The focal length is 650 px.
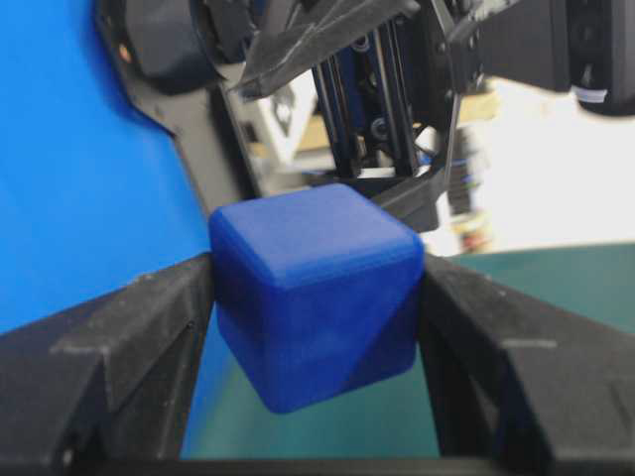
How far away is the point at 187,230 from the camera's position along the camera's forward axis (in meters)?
0.73

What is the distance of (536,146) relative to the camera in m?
3.01

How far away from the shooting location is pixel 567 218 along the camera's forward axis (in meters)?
3.07

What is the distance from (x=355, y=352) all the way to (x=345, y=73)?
200mm

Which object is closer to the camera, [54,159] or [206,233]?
[54,159]

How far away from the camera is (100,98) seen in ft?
2.01

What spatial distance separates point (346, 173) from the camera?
33.1cm

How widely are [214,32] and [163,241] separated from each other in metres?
0.22

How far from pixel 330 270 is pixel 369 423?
556 millimetres

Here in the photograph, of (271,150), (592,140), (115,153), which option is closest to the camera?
(115,153)

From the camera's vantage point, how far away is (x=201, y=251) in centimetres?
75.2

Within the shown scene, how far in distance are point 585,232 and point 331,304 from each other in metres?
3.20

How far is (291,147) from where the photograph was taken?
120.3 cm

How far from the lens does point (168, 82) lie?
66.5 cm

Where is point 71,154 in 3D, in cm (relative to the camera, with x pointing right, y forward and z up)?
(-21.2, 56.7, 8.3)

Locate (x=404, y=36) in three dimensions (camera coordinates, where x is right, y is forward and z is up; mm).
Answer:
(42, 298, 98)

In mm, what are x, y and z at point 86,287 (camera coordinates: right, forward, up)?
(-199, 568, -34)

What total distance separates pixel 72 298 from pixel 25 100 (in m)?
0.17

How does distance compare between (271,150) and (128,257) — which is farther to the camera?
(271,150)

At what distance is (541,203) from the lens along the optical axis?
3.08 meters

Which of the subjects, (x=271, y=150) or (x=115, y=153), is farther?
(x=271, y=150)

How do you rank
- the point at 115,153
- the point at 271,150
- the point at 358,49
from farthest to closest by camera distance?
the point at 271,150 → the point at 115,153 → the point at 358,49

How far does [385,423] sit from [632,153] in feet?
8.81
